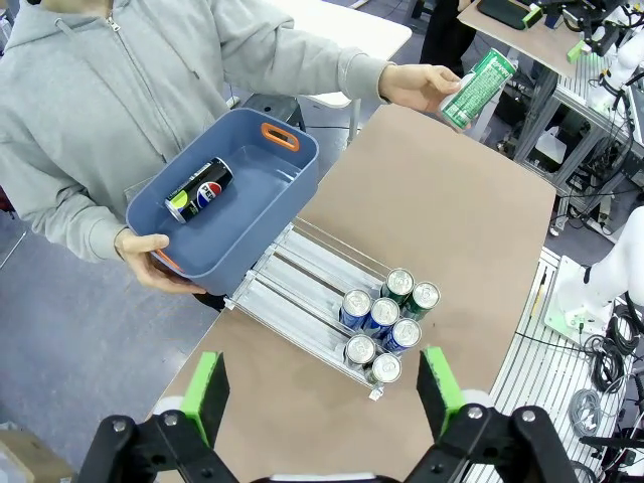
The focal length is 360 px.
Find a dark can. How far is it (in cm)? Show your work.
Pixel: (213, 176)
Opposite edges: (172, 214), (227, 166)
Span in the image = √((227 - 172)² + (214 - 166)²) = 73 px
Actual span ≈ 11.7 cm
Depth = focal length × actual span / span in the image = 360 × 11.7 / 73 = 57.7 cm
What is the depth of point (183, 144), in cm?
60.7
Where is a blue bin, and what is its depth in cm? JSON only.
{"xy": [272, 156], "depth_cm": 63.7}
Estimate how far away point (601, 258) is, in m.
1.789
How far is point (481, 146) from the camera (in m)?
0.983
